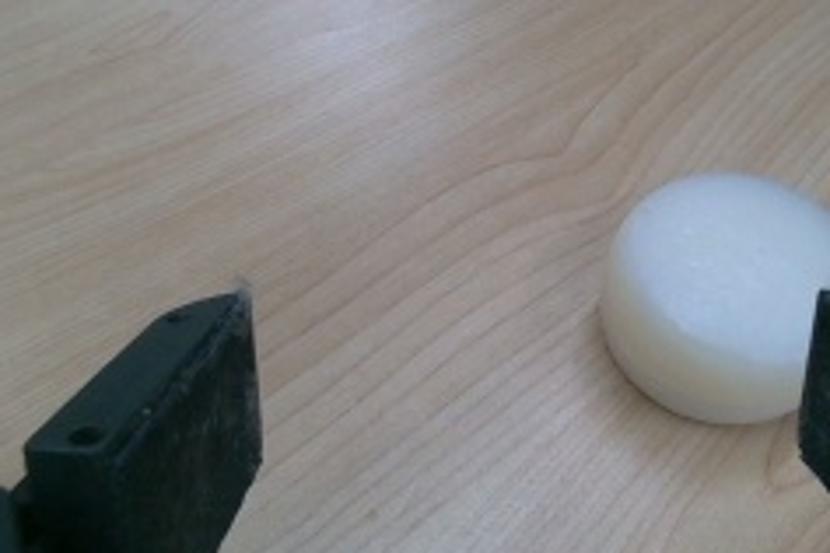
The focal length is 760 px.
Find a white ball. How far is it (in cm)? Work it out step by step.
Location: (733, 250)
Opposite edges: (656, 400), (788, 190)
Apparent span = sqrt((788 - 656)^2 + (400 - 190)^2) = 248 px
Physical span: about 6.6 cm
Distance = focal length * physical span / apparent span = 760 * 6.6 / 248 = 20.2 cm
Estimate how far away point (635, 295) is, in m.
0.187
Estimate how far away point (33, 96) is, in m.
0.279
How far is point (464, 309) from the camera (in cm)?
22.4
